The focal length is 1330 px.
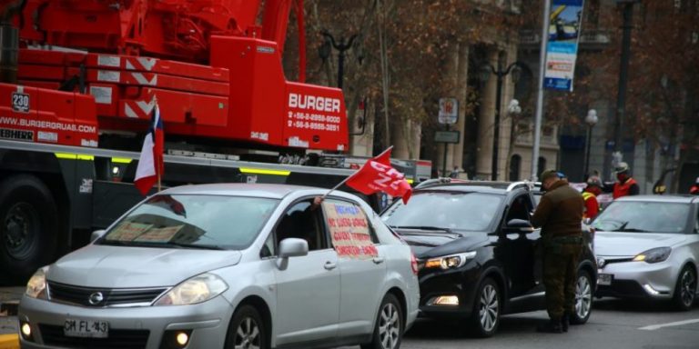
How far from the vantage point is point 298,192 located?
10.6 metres

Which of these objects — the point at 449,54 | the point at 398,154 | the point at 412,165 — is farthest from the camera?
the point at 398,154

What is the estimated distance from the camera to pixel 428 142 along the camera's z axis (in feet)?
184

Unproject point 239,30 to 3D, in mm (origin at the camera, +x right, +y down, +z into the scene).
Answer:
(-1497, -1969, 18219)

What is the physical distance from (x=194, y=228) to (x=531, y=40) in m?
57.9

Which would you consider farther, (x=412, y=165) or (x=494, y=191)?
(x=412, y=165)

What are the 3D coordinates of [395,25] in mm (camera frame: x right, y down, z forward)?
(1288, -4171, 37406)

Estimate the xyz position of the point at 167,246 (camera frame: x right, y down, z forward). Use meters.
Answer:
(-1.32, 0.53, 9.70)

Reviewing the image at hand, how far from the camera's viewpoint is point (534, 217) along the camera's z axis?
14211 millimetres

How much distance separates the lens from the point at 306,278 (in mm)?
10008

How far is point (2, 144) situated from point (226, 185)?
467cm

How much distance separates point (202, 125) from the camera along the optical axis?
16984mm

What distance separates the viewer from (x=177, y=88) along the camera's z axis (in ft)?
53.7

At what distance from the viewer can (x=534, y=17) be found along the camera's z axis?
49.5m

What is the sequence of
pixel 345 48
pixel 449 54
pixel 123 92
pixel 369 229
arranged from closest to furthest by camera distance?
pixel 369 229 → pixel 123 92 → pixel 345 48 → pixel 449 54

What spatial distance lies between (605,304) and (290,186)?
8936 mm

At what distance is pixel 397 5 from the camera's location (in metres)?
35.9

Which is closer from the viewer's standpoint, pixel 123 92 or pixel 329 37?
pixel 123 92

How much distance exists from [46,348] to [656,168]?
73.7 meters

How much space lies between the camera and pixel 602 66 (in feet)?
174

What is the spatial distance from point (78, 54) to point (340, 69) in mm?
15171

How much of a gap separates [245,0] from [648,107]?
34.6 metres

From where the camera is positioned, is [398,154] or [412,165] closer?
[412,165]
